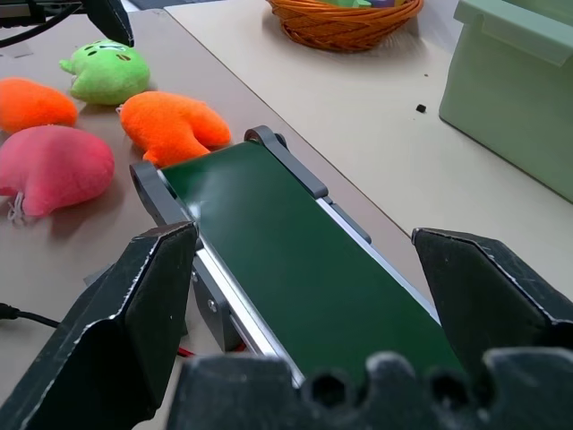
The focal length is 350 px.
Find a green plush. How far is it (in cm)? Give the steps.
Pixel: (110, 73)
Endpoints: (70, 87), (143, 58)
Size in pixels = sqrt((143 - 70)^2 + (87 - 58)^2) = 79 px
Actual size ≈ 8.8 cm
Depth = focal length * actual size / size in pixels = 350 * 8.8 / 79 = 39.0 cm
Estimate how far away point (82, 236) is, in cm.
29.2
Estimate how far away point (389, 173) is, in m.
0.396
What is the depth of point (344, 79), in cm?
53.0
